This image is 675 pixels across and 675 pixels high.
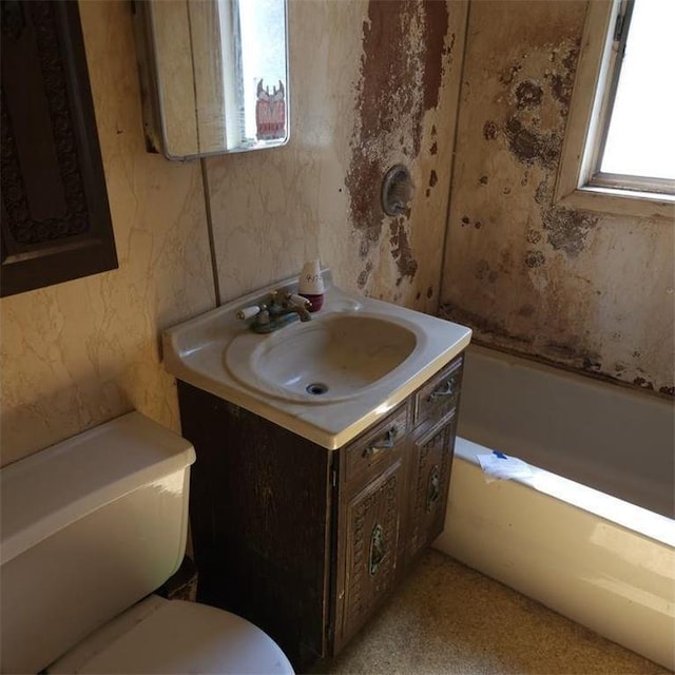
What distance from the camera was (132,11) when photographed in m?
1.04

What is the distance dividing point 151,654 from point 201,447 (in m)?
0.44

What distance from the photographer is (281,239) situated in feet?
5.02

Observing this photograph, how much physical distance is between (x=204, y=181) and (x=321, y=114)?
423mm

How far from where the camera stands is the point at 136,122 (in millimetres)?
1117

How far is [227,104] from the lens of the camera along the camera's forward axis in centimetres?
122

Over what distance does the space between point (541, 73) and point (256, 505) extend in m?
1.65

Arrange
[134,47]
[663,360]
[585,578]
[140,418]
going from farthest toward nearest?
[663,360], [585,578], [140,418], [134,47]

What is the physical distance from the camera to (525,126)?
2016mm

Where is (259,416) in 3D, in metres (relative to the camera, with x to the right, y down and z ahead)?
(-0.16, 0.16, 1.21)

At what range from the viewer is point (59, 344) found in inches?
44.3

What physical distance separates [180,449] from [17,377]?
1.08ft

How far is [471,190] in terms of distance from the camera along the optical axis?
2.21 m

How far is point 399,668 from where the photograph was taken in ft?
5.18

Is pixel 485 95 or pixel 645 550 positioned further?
pixel 485 95

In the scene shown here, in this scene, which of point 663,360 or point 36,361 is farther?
point 663,360

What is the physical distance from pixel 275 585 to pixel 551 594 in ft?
2.82

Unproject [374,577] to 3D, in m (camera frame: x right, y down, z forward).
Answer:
(0.09, 0.60, 1.45)

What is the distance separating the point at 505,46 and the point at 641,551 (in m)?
1.62

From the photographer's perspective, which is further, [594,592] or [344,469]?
[594,592]

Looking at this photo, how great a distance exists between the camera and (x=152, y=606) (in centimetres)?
123

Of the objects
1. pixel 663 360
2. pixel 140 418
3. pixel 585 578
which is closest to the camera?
pixel 140 418

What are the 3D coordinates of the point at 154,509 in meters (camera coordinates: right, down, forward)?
(-0.36, 0.34, 1.15)
